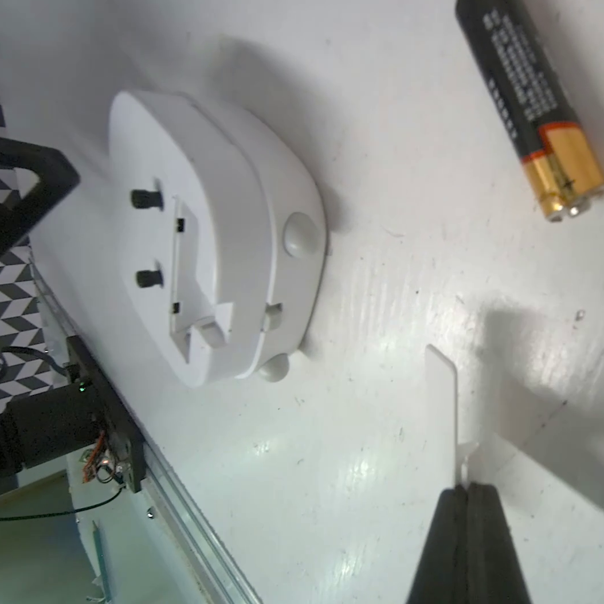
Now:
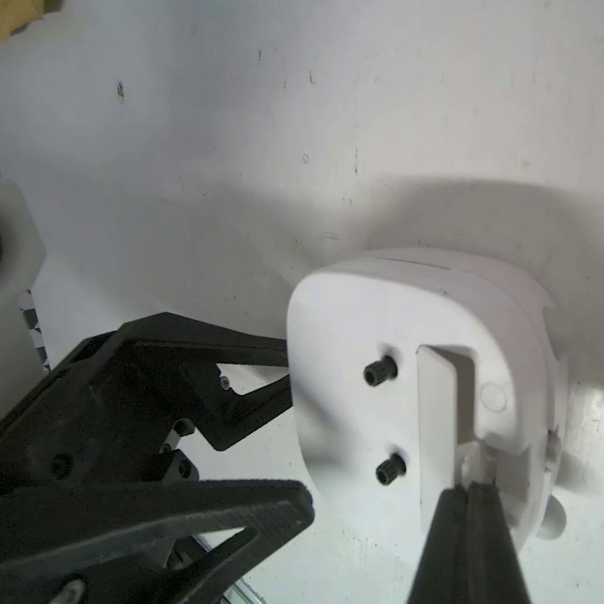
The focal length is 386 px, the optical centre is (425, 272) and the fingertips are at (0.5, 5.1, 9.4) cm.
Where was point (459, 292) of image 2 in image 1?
[193, 146]
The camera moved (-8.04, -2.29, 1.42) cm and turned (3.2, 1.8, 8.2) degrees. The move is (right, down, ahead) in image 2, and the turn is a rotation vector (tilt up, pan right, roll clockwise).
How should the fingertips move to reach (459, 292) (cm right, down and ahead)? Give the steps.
In image 1: (193, 146)
Lens distortion: small
With the camera's turn undone = (193, 146) rotated by (-3.2, -1.8, -8.2) degrees = (165, 202)
Shift in x = 165 − 459 = -294 px
Pixels from centre = 165 − 425 = -260 px
Depth = (focal length × move right − pixels from centre × move ahead) / shift = (386 × (-8.04) − (-260) × 1.42) / (-294) = (-3103.44 − (-369.2)) / (-294) = -2734.24 / (-294) = 9.3 cm
Right of the camera = (x − centre x) × depth / focal length = (459 − 425) × 9.3 / 386 = 0.8 cm
Down from the camera = (y − centre y) × depth / focal length = (292 − 272) × 9.3 / 386 = 0.5 cm
From the fingertips = (right, down, depth) − fingertips = (0.8, 0.5, 9.3) − (0.5, 5.1, 9.4) = (0.3, -4.6, -0.1) cm
If I closed now, would that point be between the fingertips? no
